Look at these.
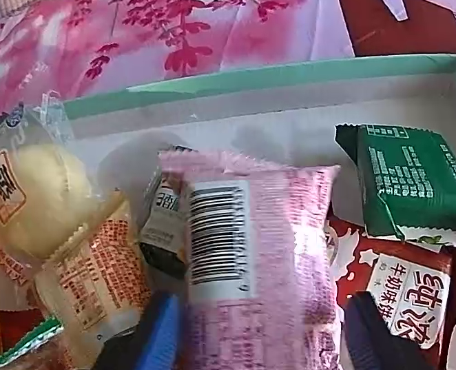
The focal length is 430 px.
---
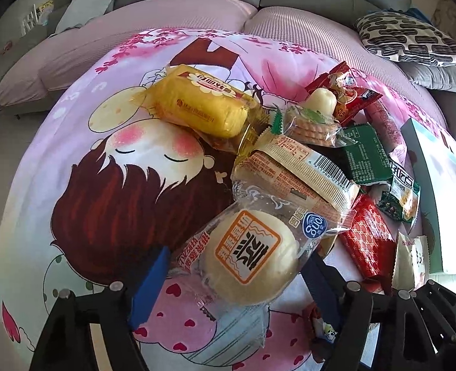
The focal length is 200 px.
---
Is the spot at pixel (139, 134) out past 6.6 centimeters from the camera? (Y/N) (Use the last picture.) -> Y
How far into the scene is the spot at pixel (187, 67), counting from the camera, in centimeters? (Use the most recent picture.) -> From the lens, the spot at pixel (187, 67) is about 14.4 centimeters away.
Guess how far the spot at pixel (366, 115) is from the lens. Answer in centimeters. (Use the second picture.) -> The range from the camera to the spot at pixel (366, 115) is 19.1 centimeters.
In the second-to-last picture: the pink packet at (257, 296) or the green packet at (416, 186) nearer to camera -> Depth-wise, of the pink packet at (257, 296) and the green packet at (416, 186), the nearer is the pink packet.
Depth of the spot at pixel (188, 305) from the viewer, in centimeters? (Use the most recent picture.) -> Seen from the camera, the spot at pixel (188, 305) lies at a depth of 11.0 centimeters.
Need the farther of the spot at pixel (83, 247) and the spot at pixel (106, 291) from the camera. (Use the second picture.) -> Depth comparison of the spot at pixel (83, 247) and the spot at pixel (106, 291): the farther is the spot at pixel (83, 247).
